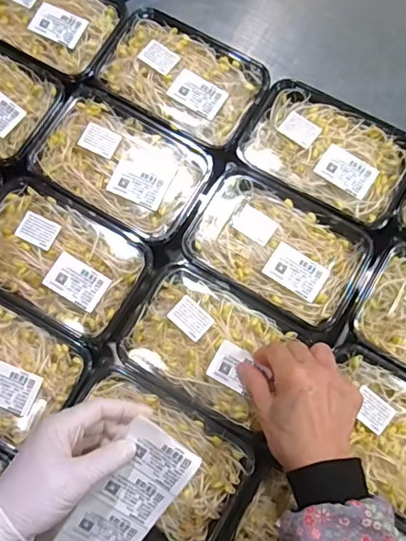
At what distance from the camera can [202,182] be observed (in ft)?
1.75

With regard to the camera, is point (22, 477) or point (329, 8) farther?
point (329, 8)

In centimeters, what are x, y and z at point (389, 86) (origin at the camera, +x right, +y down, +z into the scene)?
(23.8, -23.4, 64.3)

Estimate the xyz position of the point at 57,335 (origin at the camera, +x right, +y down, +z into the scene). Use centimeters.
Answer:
(-14.8, 6.7, 48.1)

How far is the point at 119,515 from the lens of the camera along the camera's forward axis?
38.6 centimetres

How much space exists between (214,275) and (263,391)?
0.14m

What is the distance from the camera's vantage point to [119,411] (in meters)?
0.37

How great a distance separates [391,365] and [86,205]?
35.4cm

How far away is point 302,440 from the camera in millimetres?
386

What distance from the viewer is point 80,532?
1.276 ft

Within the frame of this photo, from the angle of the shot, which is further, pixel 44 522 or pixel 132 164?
pixel 132 164

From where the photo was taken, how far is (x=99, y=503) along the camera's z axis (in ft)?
1.26

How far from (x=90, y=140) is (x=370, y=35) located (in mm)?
408

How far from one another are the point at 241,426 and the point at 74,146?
35.0 centimetres

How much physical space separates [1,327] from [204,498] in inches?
10.33

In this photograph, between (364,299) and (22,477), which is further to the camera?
(364,299)

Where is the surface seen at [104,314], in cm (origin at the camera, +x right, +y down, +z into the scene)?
(-10.2, 4.6, 49.0)

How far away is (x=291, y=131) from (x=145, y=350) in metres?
0.29

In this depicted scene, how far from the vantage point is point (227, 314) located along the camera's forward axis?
0.49 meters

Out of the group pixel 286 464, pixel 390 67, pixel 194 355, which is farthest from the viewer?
pixel 390 67

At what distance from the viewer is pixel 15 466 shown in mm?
332

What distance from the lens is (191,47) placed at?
1.894ft

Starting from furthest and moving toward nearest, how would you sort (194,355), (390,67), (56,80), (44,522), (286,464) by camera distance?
(390,67), (56,80), (194,355), (286,464), (44,522)
